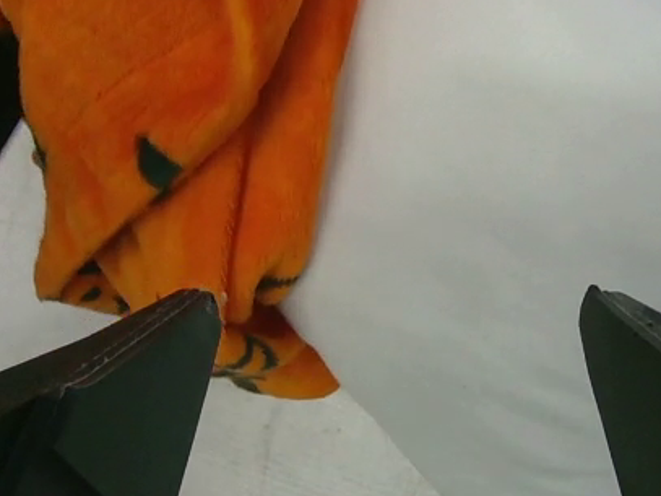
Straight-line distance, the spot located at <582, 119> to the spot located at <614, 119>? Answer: ~1.0 cm
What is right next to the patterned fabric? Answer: A large, smooth white item is right next to the patterned fabric.
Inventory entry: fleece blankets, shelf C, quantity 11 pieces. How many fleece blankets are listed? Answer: The entry lists 11 pieces.
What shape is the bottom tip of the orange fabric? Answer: The bottom tip of the orange fabric is a rounded point.
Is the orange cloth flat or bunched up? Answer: Bunched up
